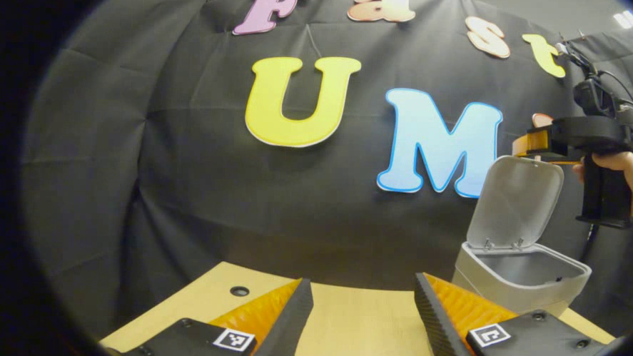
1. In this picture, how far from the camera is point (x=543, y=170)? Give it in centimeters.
29.8cm
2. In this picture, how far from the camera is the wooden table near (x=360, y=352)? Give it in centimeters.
37.0cm
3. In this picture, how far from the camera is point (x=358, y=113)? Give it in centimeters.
65.3cm
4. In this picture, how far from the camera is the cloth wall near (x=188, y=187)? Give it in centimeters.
72.2cm
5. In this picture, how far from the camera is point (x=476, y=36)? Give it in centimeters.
59.9cm
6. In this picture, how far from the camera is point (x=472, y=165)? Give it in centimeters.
60.2cm
